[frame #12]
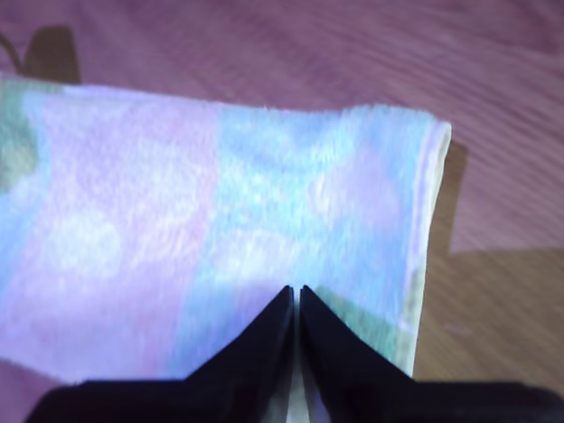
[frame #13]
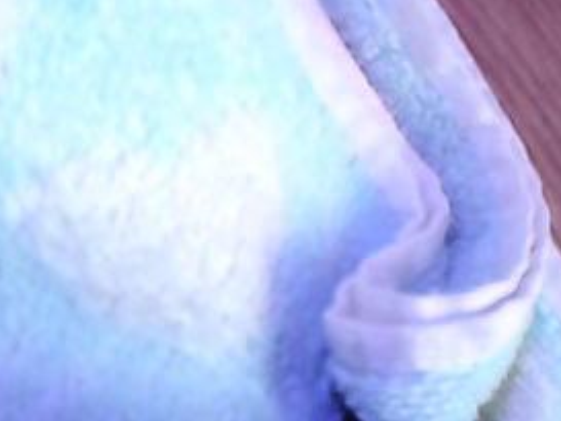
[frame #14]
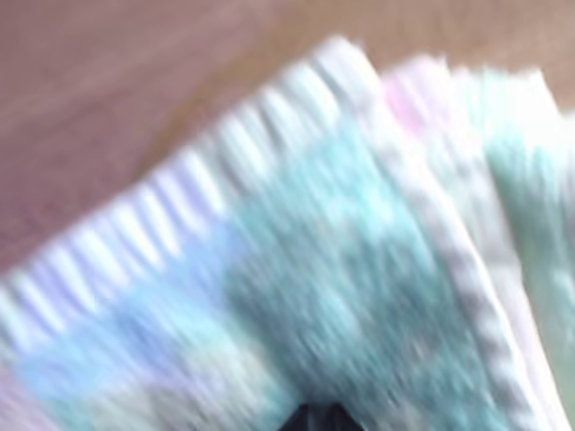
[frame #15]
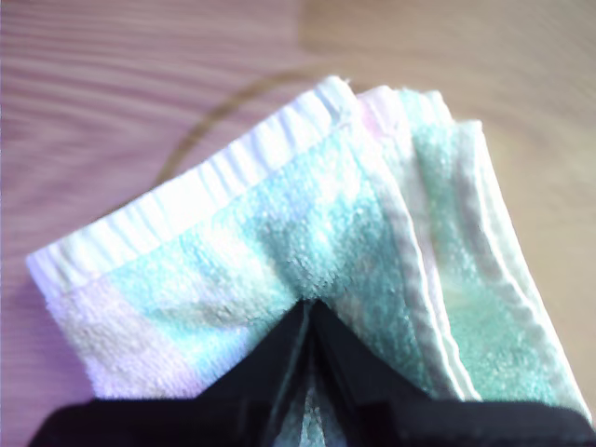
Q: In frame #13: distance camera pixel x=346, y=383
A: I'd estimate 108 mm.
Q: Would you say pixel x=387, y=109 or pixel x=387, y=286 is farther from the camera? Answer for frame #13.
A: Pixel x=387, y=109 is farther.
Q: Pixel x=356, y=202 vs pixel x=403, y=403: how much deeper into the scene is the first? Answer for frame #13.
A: My estimate is 31 mm.
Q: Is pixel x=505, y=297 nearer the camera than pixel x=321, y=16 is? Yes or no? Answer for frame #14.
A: Yes
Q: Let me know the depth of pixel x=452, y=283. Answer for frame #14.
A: 112 mm, roughly.
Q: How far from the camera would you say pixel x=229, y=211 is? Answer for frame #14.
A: It's roughly 130 mm from the lens.
